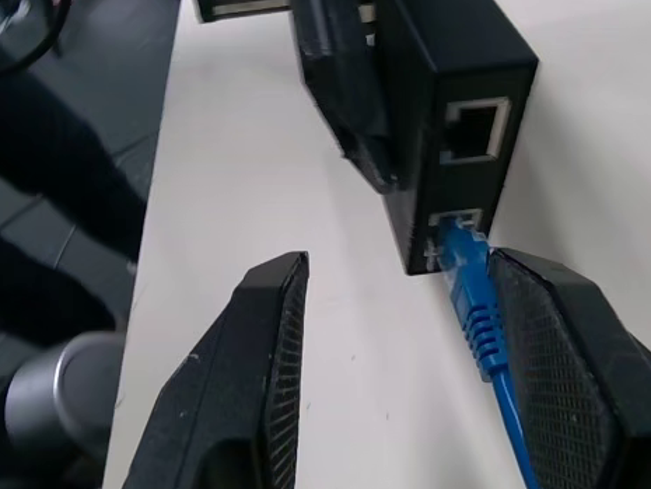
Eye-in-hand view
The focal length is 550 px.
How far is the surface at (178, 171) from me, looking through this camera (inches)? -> 10.8
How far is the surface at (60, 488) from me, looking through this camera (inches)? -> 13.5
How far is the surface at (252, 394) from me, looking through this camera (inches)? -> 2.5
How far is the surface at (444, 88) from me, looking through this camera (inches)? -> 3.8
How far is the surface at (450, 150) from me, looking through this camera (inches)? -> 4.3
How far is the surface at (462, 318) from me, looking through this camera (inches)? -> 4.3
